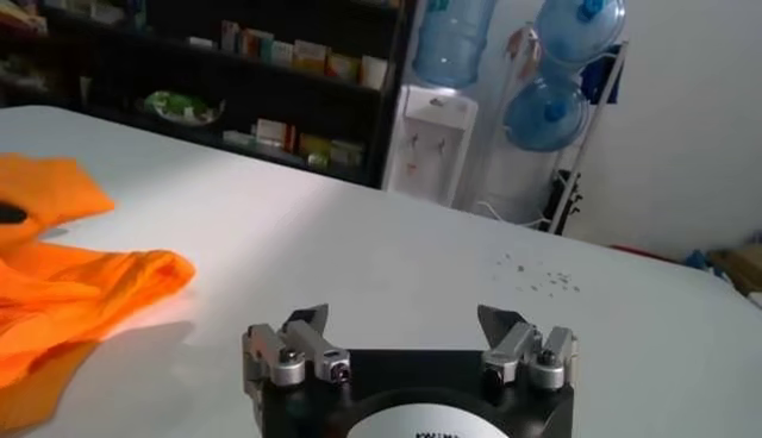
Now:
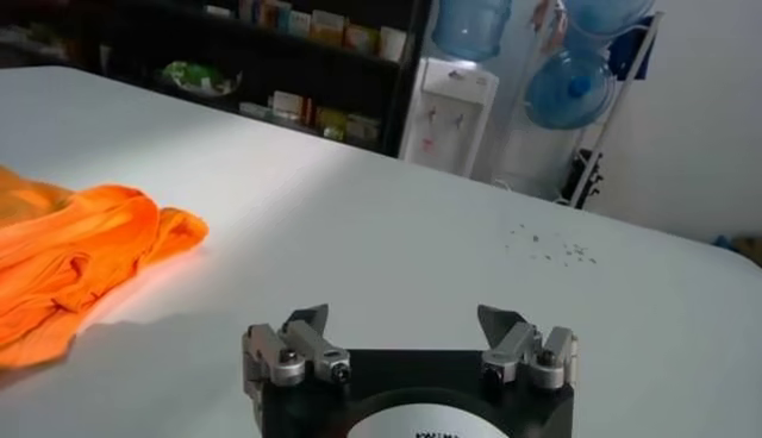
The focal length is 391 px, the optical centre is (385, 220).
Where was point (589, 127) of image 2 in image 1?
[567, 149]
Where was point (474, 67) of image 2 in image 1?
[454, 94]
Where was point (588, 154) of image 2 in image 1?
[567, 174]
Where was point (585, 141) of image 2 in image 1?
[563, 161]
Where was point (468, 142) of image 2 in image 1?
[451, 166]
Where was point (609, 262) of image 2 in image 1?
[592, 289]
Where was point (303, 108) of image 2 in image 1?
[286, 136]
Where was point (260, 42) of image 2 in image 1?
[242, 71]
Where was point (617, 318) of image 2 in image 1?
[602, 348]
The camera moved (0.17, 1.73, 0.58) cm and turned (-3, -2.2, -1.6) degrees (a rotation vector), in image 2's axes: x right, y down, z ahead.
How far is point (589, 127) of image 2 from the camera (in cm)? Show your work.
In image 1: (567, 149)
Lens distortion: small
With the camera's turn undone = (567, 149) rotated by (3, 2.2, 1.6) degrees = (590, 132)
Parallax in y = 132 − 127 = 5 px, too small to triangulate
Estimated depth ≈ 169.9 cm
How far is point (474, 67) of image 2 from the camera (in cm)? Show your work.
In image 1: (454, 94)
Lens distortion: small
With the camera's turn undone = (454, 94) rotated by (3, 2.2, 1.6) degrees = (475, 72)
Parallax in y = 72 − 67 = 5 px, too small to triangulate
Estimated depth ≈ 144.2 cm
